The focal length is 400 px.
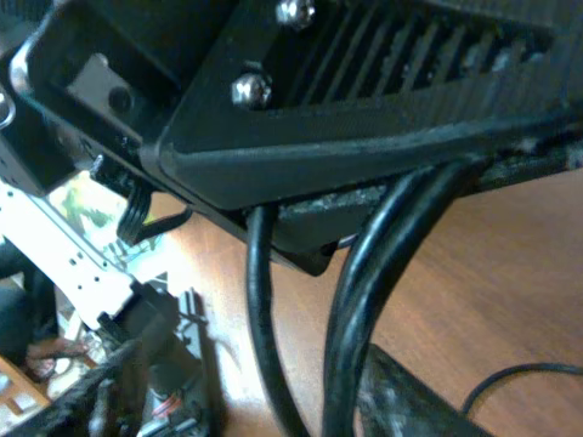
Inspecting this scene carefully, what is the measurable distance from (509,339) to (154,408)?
39.2cm

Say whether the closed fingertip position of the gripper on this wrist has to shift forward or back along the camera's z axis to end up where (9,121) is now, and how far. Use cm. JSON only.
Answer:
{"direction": "forward", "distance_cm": 7.4}

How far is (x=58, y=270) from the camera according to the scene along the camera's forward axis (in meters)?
0.38

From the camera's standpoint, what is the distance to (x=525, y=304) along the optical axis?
17.06 inches

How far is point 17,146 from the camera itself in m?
0.17

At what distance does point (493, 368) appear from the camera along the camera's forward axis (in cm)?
39.0

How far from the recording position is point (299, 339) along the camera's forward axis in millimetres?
508

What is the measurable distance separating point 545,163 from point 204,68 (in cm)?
6.7

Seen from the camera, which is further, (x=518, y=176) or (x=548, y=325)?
(x=548, y=325)

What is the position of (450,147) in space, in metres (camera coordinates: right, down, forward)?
(0.024, -0.011, 0.063)

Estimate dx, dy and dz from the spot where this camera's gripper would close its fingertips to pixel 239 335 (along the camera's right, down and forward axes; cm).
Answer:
(-6.5, 13.2, 46.1)

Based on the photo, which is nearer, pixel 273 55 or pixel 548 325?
pixel 273 55

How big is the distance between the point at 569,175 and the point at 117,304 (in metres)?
0.60

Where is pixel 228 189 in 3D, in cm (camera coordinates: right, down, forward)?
(-1.4, -0.6, 8.4)

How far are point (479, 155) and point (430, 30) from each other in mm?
26

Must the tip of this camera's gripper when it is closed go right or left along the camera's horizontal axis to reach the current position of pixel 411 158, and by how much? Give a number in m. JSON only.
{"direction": "right", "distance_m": 0.028}

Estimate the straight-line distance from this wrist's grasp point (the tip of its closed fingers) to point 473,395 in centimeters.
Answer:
35.5

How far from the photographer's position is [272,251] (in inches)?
4.57

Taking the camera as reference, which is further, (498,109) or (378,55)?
(378,55)

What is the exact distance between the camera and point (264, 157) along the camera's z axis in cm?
7.2

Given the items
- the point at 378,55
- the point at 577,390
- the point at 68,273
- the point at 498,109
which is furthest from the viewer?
the point at 68,273

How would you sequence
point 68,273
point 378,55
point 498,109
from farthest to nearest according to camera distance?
point 68,273 → point 378,55 → point 498,109

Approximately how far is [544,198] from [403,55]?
563 mm

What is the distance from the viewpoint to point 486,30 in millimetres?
68

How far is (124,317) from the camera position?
0.41m

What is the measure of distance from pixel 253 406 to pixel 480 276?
306 mm

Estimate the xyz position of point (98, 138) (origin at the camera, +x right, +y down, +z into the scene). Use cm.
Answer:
(-4.6, -1.9, 9.0)
